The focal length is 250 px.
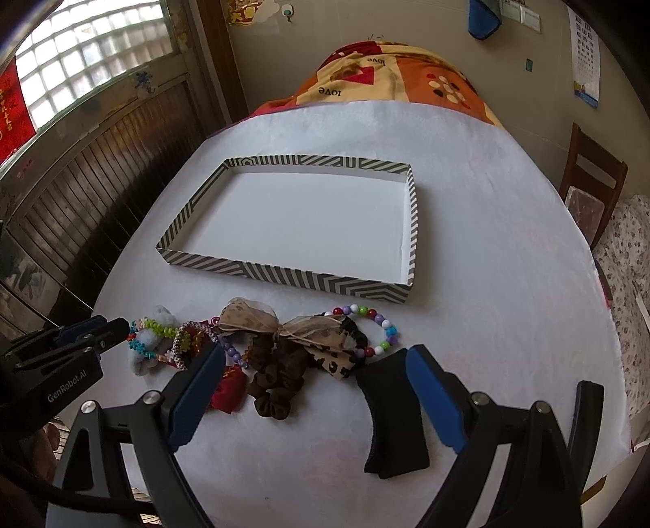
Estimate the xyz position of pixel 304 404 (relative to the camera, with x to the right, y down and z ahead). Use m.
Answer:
(-0.008, 0.116, 0.206)

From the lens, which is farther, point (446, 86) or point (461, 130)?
point (446, 86)

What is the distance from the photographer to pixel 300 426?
19.5 centimetres

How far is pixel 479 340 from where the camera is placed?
216 mm

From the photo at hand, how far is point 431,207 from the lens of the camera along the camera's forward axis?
328mm

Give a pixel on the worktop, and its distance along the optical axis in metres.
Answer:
(487,227), 0.299 metres

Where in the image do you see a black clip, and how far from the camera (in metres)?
(394, 414), 0.168 metres

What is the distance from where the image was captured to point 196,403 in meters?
0.076

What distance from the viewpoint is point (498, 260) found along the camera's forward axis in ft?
0.871

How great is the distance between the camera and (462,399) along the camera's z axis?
66 millimetres

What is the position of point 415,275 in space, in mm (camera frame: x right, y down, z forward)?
(116, -2, 268)

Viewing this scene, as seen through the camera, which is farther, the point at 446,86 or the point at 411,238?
the point at 446,86

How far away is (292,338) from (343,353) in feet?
0.151

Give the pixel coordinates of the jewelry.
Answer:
[260, 345]

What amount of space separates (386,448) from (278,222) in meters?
0.298

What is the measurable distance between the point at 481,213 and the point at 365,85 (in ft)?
1.335

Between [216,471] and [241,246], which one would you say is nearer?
[216,471]

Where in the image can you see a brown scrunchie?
(276, 382)

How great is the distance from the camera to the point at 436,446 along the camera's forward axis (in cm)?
16.7

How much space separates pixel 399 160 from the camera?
15.81 inches

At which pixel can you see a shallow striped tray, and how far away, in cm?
(284, 276), 26.2 cm

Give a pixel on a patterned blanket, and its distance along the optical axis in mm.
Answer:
(389, 77), 451 mm

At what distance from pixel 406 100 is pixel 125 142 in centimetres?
64.5
